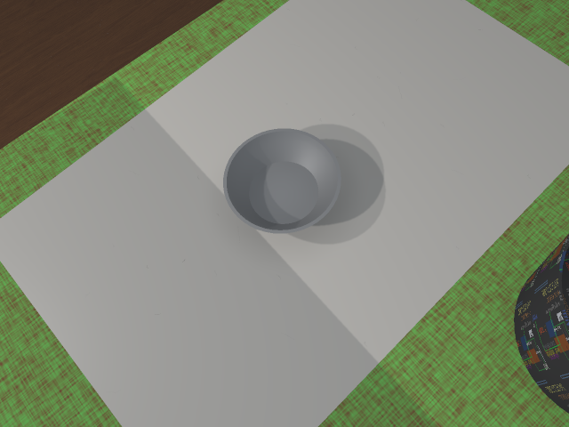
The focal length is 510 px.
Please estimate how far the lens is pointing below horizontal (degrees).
66

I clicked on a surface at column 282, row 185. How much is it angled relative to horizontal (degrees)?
0

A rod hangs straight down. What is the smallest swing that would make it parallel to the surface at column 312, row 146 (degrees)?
29

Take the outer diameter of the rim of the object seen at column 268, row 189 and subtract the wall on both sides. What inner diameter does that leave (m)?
0.110

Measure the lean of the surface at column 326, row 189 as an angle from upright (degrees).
34

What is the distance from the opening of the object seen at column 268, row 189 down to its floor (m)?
0.030

